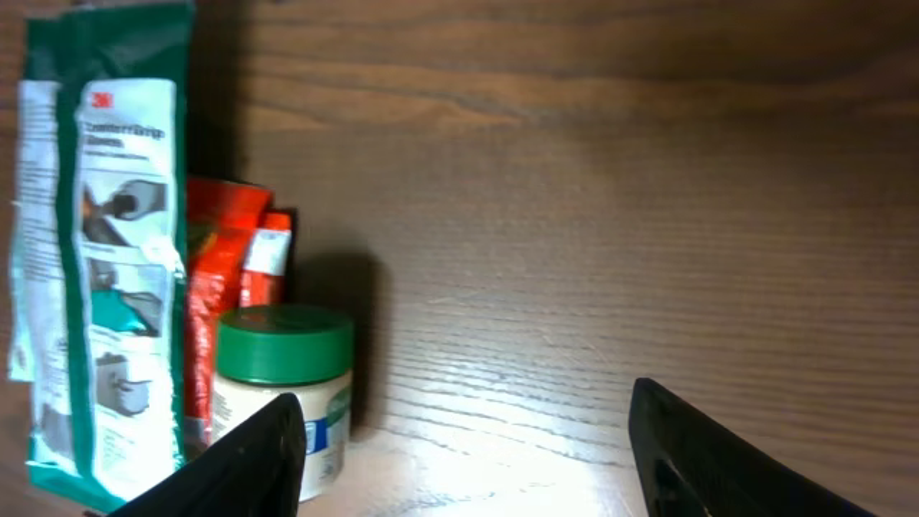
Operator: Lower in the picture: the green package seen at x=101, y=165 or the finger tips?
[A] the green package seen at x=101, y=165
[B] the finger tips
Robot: [B]
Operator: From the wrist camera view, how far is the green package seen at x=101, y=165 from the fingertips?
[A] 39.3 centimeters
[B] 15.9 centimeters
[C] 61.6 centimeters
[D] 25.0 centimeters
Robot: [D]
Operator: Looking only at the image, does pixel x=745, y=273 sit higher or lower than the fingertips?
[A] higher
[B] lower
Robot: [A]
